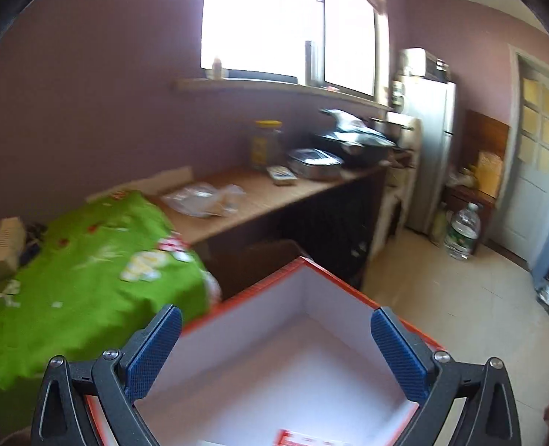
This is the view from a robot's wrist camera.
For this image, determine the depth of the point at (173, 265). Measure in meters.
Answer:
~0.236 m.
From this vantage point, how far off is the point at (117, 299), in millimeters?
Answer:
~188 mm.
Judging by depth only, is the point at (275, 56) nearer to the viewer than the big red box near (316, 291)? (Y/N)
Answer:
N.
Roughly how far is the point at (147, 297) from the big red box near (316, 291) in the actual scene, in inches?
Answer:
~8.6 in.
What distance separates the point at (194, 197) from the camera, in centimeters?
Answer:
~48.8 cm.
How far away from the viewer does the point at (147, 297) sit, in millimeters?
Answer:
~190 mm.
